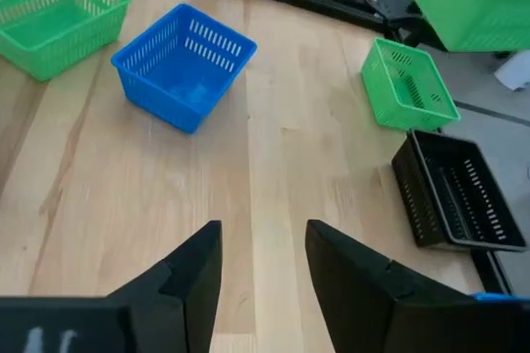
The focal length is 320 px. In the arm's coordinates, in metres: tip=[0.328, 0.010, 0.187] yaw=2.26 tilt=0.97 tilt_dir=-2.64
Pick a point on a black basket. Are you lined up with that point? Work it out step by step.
Black basket: pixel (457, 209)
Spot straight below the gripper: (185, 324)
Gap right in the picture ~ 0.352 m
Gap up in the picture ~ 0.155 m
Picture right, in the arm's axes = (cos(yaw), sin(yaw)) = (cos(2.26), sin(2.26)) = (-0.636, 0.772)
Picture up, in the arm's axes = (-sin(yaw), cos(yaw)) = (-0.772, -0.636)
Move = gap right * picture right + gap up * picture up = 0.352 * (-0.636, 0.772) + 0.155 * (-0.772, -0.636) = (-0.344, 0.173) m
Goal = tip + move = (0.328, 0.010) + (-0.344, 0.173) = (-0.016, 0.183) m
Length of the move = sqrt((-0.344)**2 + 0.173**2) = 0.385 m
Lined up (within 0.02 m)? 0.385 >= 0.02, so no
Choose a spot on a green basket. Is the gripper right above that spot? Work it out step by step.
Green basket: pixel (86, 25)
Spot straight below the gripper: (185, 324)
Gap right in the picture ~ -0.139 m
Gap up in the picture ~ 0.279 m
Picture right, in the arm's axes = (cos(yaw), sin(yaw)) = (cos(2.26), sin(2.26)) = (-0.636, 0.772)
Picture up, in the arm's axes = (-sin(yaw), cos(yaw)) = (-0.772, -0.636)
Move = gap right * picture right + gap up * picture up = -0.139 * (-0.636, 0.772) + 0.279 * (-0.772, -0.636) = (-0.127, -0.285) m
Goal = tip + move = (0.328, 0.010) + (-0.127, -0.285) = (0.201, -0.275) m
Length of the move = sqrt((-0.127)**2 + (-0.285)**2) = 0.312 m
Lined up (within 0.02 m)? 0.312 >= 0.02, so no
